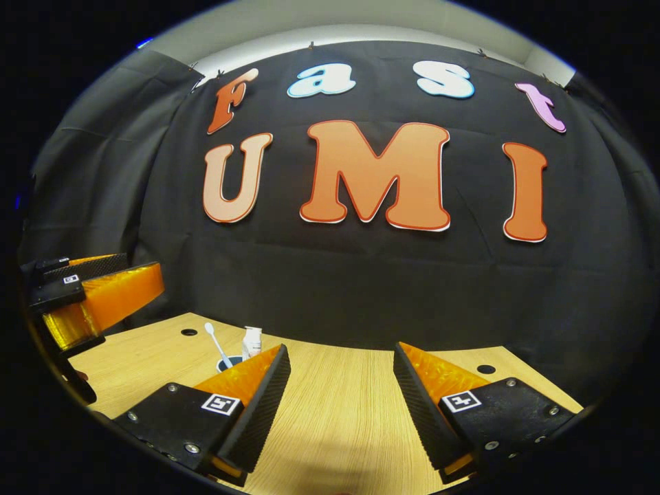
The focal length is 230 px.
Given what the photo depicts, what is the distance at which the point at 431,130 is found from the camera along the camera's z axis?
438 mm

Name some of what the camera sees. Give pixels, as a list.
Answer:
- cup (227, 362)

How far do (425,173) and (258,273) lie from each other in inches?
20.02

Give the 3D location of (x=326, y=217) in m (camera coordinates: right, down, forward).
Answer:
(-0.007, -0.079, 0.507)

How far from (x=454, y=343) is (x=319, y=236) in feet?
1.570

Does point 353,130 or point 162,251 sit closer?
point 353,130

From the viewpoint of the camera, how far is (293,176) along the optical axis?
0.526 m

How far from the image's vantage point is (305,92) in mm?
511

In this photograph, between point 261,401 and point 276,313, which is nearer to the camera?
point 261,401

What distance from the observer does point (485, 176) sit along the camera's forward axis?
1.375ft

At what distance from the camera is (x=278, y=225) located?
1.770ft

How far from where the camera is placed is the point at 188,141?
25.77 inches

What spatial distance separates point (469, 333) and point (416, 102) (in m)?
0.724

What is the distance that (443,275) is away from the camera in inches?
18.04

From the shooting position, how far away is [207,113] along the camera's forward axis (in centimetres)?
66.3

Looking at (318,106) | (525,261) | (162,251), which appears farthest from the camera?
(162,251)

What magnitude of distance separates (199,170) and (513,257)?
3.290ft

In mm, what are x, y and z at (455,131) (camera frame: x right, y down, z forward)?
(321, -345, 426)
